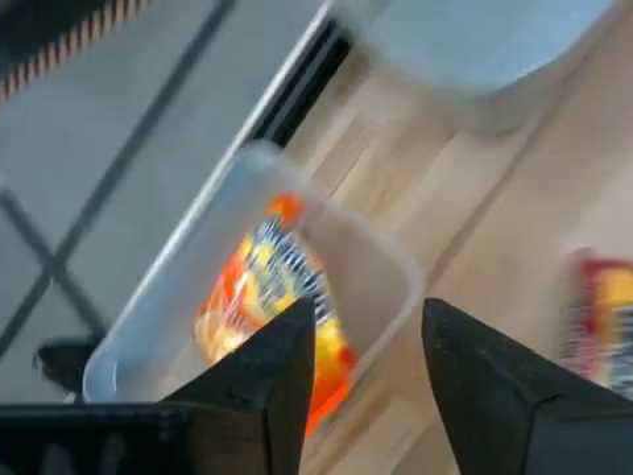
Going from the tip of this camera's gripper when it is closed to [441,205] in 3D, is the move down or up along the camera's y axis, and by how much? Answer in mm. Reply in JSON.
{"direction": "up", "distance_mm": 39}

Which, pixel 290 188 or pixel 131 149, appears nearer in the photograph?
pixel 290 188

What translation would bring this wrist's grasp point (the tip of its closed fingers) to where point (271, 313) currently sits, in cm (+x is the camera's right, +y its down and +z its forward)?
(-3.7, 1.9, 11.4)

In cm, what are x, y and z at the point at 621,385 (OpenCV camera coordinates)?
(13.2, 6.4, 17.9)

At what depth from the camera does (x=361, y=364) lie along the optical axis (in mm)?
256

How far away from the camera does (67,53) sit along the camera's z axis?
5.975 feet

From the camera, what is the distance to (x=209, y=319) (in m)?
0.255

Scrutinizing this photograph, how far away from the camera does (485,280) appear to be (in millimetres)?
237

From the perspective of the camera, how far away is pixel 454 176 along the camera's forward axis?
0.253 metres

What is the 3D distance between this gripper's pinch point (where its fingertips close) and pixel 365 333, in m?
0.157

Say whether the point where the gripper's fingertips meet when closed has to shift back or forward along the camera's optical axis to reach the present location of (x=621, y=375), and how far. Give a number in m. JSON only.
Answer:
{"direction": "forward", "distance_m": 0.070}

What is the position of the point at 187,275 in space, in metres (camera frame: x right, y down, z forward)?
(-0.078, 0.023, 0.264)

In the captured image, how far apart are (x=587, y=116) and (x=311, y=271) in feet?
0.570

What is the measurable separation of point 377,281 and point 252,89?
126.3 centimetres

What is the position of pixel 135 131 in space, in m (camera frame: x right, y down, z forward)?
(-0.664, -0.389, 1.589)

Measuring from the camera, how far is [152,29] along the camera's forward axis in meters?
1.633

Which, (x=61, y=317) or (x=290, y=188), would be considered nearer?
(x=290, y=188)

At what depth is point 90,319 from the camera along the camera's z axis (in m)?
1.542

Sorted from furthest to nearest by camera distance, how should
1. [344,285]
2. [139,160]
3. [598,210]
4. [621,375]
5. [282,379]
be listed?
1. [139,160]
2. [344,285]
3. [598,210]
4. [621,375]
5. [282,379]

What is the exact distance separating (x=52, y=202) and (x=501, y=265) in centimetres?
189.2

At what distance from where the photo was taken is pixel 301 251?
218mm

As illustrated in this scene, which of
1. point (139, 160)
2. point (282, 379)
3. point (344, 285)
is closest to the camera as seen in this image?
point (282, 379)

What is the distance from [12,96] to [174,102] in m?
0.956

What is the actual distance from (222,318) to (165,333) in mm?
62

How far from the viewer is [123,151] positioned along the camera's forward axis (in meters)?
1.600

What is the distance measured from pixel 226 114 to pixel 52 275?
0.937m

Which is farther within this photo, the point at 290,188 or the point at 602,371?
the point at 290,188
